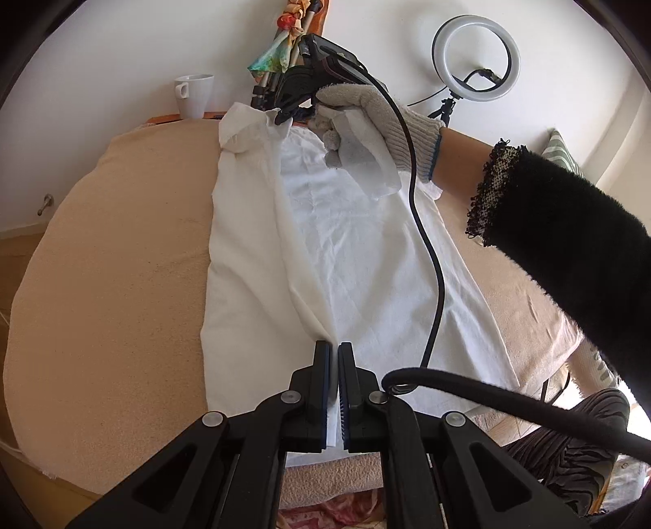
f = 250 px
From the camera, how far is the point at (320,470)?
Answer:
~4.8 inches
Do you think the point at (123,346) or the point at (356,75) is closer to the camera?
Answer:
the point at (123,346)
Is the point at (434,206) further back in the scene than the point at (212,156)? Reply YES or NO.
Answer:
YES
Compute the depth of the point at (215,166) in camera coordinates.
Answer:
~10.8 inches
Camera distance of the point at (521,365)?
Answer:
~9.1 inches
